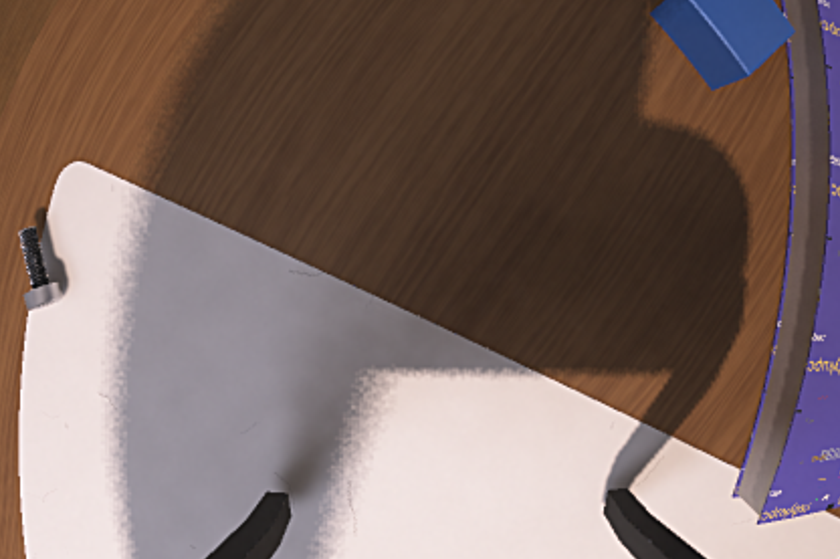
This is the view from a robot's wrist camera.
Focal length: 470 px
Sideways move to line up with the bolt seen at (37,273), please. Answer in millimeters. Looks like 146 millimeters to the left.
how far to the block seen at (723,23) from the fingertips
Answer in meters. About 0.175 meters straight-line.
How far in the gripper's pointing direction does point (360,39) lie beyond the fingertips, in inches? That'd be 0.3 inches.
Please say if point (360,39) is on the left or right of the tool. I'm going with left.
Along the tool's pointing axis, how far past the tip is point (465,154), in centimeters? 0.6 centimeters in the pointing direction.
